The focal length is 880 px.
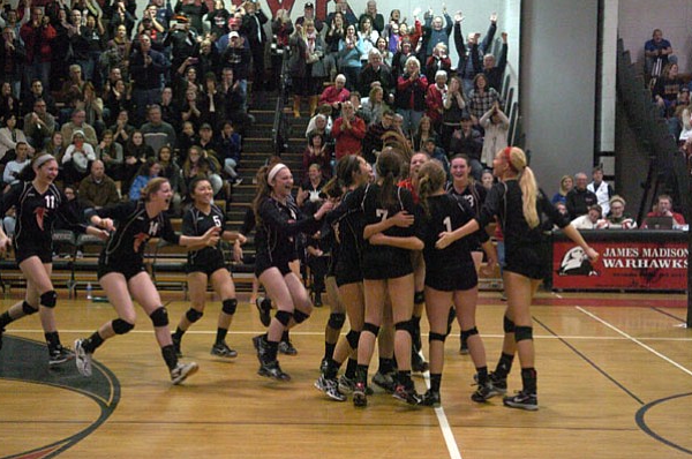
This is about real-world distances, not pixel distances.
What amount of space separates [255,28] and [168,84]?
7.42ft

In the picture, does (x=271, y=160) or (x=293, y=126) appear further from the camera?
(x=293, y=126)

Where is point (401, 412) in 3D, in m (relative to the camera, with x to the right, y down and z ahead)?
(0.45, 1.46, 7.06)

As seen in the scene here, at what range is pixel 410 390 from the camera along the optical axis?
23.4ft

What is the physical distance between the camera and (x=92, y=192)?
49.4 ft

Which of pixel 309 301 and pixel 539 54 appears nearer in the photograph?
pixel 309 301

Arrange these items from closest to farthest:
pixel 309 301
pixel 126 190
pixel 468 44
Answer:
pixel 309 301, pixel 126 190, pixel 468 44

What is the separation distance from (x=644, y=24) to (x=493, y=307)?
1055 cm

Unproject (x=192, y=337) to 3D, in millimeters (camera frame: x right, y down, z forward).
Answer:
(-1856, 1300, 10652)

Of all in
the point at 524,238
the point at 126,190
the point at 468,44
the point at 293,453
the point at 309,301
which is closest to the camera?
the point at 293,453

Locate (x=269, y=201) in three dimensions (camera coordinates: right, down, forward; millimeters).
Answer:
(-706, -260, 8131)

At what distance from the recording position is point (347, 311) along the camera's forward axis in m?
7.42

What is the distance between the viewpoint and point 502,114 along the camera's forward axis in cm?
1686

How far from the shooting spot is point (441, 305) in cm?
705

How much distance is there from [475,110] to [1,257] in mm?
9145

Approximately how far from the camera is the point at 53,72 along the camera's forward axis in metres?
18.9

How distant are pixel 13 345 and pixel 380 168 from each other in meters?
5.24

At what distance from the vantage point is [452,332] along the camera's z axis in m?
11.1

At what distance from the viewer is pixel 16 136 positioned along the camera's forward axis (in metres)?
16.7

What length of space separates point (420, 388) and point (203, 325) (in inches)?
174

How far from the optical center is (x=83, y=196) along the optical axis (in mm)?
15017

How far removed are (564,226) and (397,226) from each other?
1368 millimetres

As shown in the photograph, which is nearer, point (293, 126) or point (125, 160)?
point (125, 160)
